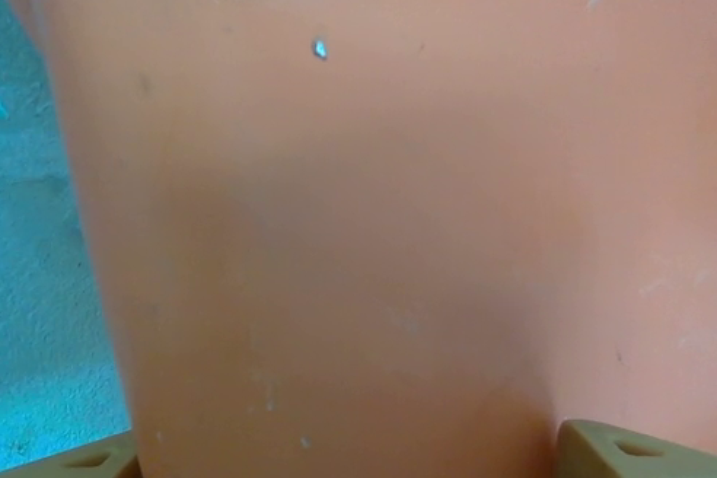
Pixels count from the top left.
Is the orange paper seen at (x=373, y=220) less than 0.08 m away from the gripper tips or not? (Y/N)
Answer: Y
